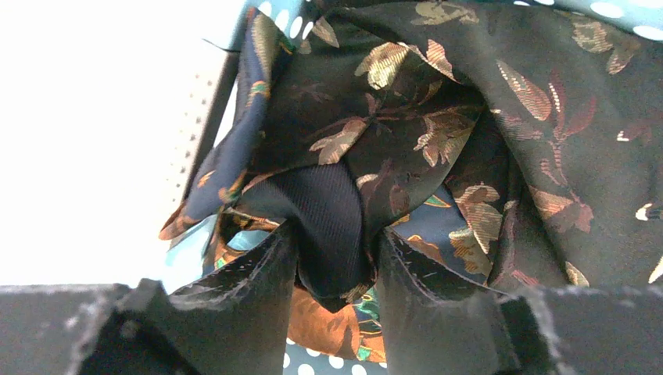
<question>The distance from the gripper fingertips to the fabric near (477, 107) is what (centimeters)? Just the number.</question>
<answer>7.8</answer>
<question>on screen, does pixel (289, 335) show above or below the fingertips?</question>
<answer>below</answer>
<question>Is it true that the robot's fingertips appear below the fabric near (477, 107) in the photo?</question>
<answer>yes</answer>
